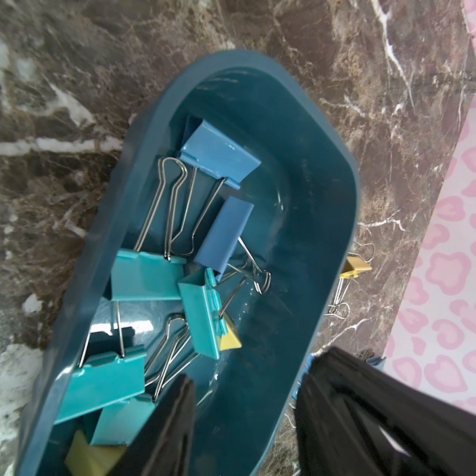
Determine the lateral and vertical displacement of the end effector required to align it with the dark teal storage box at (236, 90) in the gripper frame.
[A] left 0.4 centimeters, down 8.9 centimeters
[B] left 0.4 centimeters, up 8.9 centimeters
[B]
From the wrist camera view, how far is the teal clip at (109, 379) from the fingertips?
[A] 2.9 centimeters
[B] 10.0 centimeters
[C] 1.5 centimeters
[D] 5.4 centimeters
[B]
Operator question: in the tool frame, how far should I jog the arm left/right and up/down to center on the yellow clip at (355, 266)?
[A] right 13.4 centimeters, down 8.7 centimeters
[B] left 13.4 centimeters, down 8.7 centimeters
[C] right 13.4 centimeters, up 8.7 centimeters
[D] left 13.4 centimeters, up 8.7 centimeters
[A]
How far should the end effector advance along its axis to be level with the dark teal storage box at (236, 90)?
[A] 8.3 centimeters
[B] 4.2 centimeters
[A]
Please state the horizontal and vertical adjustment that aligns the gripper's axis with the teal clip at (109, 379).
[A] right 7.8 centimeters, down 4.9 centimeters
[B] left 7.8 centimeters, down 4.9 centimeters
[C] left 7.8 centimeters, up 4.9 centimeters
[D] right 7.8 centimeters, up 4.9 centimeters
[B]
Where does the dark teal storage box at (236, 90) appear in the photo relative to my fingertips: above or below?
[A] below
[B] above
[B]
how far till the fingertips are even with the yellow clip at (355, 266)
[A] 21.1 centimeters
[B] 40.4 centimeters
[A]
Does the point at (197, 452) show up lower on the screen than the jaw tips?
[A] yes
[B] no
[A]
